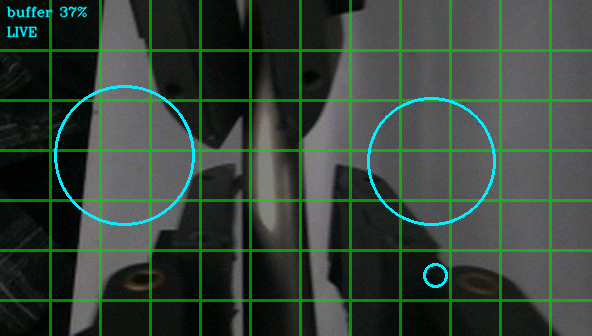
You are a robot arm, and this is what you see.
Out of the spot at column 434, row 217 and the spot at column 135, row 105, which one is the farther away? The spot at column 135, row 105 is deeper.
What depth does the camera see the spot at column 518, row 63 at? About 15.3 centimetres.
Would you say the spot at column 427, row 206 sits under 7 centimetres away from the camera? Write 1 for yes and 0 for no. 0
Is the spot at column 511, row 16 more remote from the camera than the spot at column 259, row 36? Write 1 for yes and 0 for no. 1
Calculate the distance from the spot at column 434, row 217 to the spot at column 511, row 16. Just about 6.7 centimetres.
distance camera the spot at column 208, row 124 It's 8.7 centimetres away.
